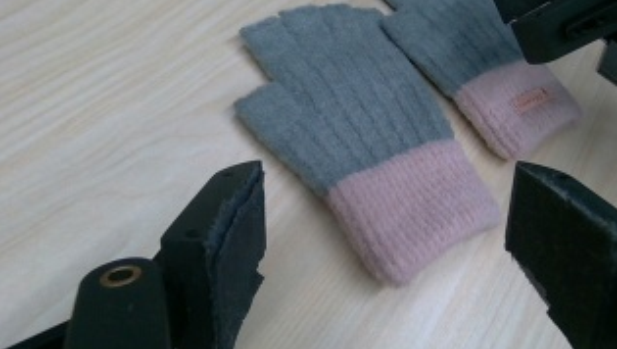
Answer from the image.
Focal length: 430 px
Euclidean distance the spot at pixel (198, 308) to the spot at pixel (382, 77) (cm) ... 19
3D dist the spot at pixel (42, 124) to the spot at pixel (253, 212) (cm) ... 15
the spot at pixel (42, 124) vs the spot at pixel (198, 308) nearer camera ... spot at pixel (198, 308)
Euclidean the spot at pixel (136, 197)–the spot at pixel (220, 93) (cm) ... 7
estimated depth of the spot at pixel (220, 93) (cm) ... 22
